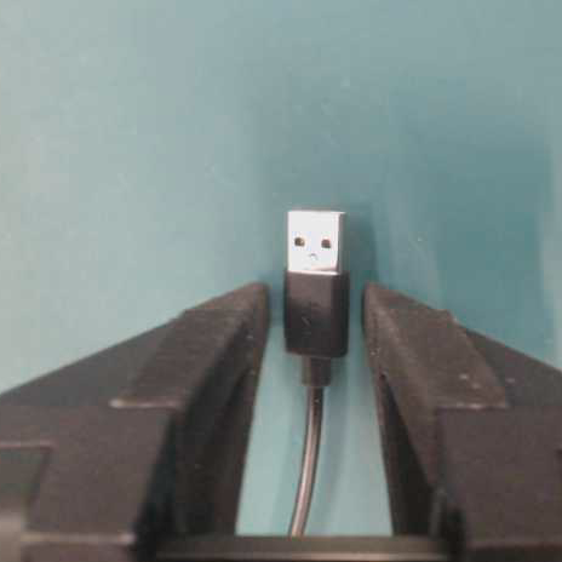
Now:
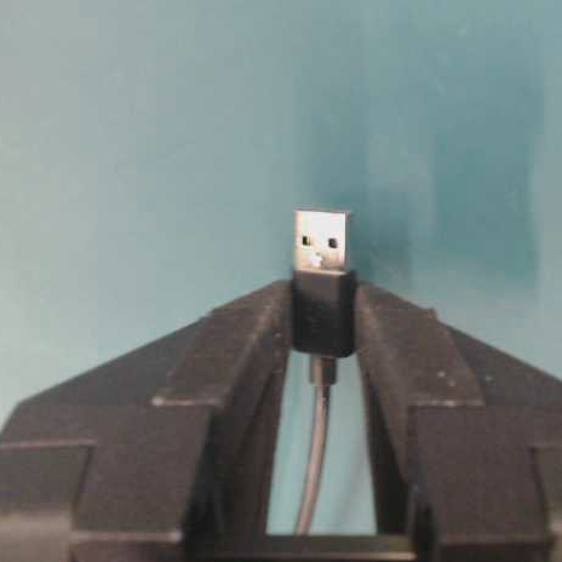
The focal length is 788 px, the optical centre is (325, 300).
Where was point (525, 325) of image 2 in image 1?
[470, 294]
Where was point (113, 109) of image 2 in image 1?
[15, 103]
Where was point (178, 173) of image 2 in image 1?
[89, 165]
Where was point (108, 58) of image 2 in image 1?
[4, 50]
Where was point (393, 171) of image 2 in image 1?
[309, 139]
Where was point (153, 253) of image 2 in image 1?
[73, 253]
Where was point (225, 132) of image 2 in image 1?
[131, 115]
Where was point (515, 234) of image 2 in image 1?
[447, 195]
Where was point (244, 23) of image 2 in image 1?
out of view
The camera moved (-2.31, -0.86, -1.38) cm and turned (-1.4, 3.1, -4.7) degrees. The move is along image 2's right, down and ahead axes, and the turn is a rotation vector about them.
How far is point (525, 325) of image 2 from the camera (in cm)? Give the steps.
In image 1: (470, 294)
Lens distortion: small
Without the rotation = (470, 294) rotated by (1.4, -3.1, 4.7) degrees = (427, 285)
Shift in x = 427 - 525 = -98 px
Pixels from centre = 427 - 325 = 102 px
Depth = (focal length * move right - pixels from centre * move ahead) / shift = (788 * (-2.31) - 102 * (-1.38)) / (-98) = (-1820.28 - (-140.76)) / (-98) = -1679.52 / (-98) = 17.1 cm
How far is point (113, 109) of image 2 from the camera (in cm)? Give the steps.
In image 1: (15, 103)
Lens distortion: small
Without the rotation = (15, 103) rotated by (1.4, -3.1, 4.7) degrees = (-19, 50)
Shift in x = -19 - 113 = -132 px
Pixels from centre = -19 - 325 = -344 px
Depth = (focal length * move right - pixels from centre * move ahead) / shift = (788 * (-2.31) - (-344) * (-1.38)) / (-132) = (-1820.28 - 474.72) / (-132) = -2295 / (-132) = 17.4 cm
